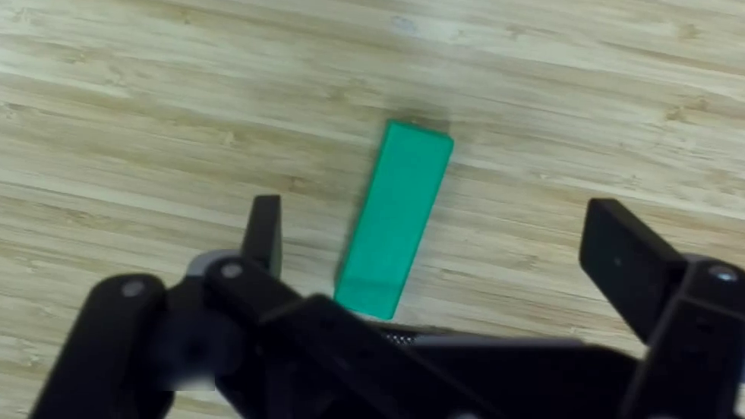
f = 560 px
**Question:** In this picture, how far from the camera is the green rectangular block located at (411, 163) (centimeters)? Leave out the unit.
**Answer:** 23.9

